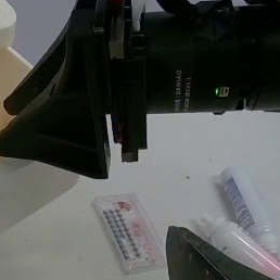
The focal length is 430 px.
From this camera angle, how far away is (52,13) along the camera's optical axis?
66.4 cm

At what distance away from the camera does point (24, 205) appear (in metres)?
0.32

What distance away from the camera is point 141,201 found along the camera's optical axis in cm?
61.7

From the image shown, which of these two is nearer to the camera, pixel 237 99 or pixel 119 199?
pixel 237 99

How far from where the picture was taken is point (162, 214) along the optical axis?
0.61 meters

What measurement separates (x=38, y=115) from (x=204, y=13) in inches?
4.10

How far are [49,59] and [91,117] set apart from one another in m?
0.06

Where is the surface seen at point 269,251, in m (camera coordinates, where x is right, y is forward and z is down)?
(0.172, 0.584, 0.149)

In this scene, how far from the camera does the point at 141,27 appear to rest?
231 mm

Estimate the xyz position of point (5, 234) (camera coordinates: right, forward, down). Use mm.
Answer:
(-164, 493, 113)

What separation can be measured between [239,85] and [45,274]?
34.0 cm

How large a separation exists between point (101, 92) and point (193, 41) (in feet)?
0.17

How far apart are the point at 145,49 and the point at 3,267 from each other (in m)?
0.34

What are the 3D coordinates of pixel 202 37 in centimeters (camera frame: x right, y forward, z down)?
(3.0, 22.6, -5.1)

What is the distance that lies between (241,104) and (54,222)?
35.7 centimetres

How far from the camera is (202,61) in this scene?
0.743 ft

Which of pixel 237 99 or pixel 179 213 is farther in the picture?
pixel 179 213

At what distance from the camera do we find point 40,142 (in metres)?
0.26

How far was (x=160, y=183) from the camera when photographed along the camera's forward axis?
0.66 meters

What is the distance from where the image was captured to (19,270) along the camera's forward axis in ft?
1.52
